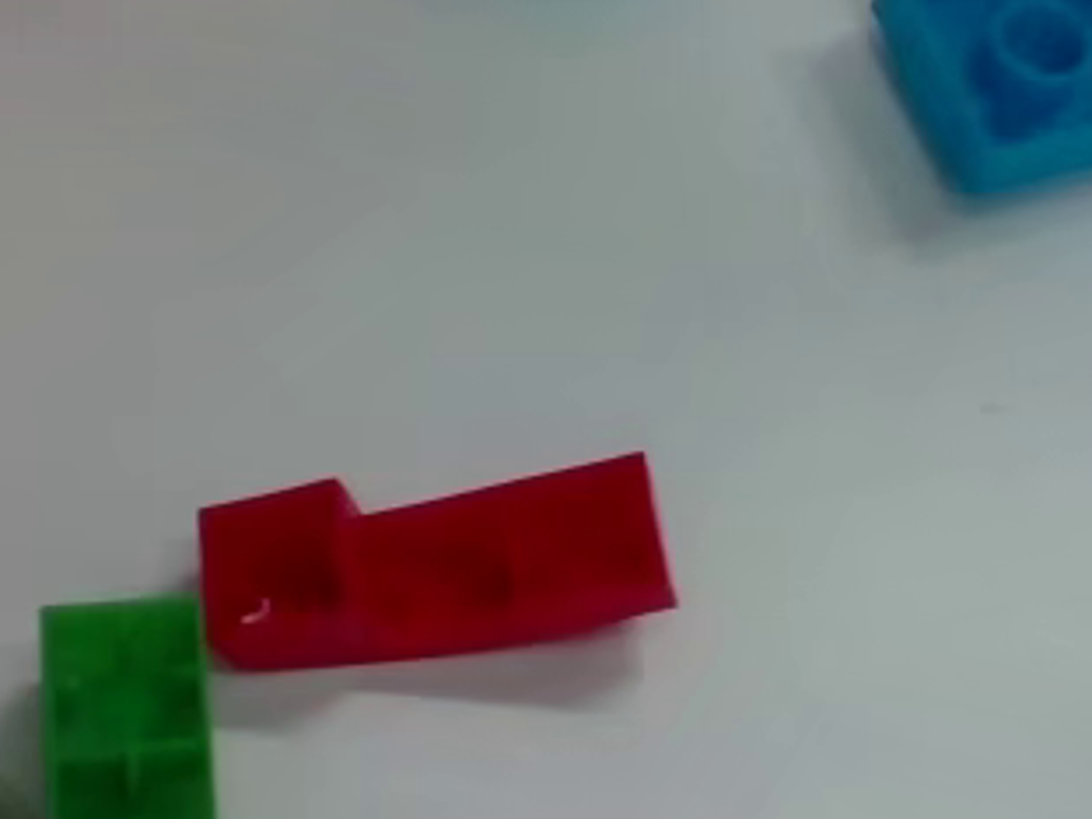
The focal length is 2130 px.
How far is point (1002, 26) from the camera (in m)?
0.265
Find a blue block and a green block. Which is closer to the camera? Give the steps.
Blue block: at (1041, 61), depth ≈ 26.7 cm
Green block: at (120, 663), depth ≈ 21.2 cm
Depths: 21.2 < 26.7
Closer to the camera: green block
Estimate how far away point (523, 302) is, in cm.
24.9
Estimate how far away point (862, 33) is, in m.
0.275
